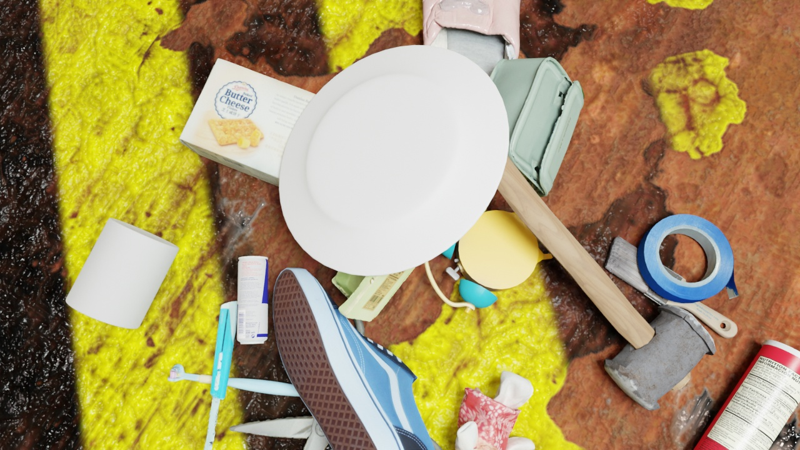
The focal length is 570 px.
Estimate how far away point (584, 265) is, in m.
0.53
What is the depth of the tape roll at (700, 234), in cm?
59.3
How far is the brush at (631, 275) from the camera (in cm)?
60.0
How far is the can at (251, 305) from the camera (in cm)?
62.9
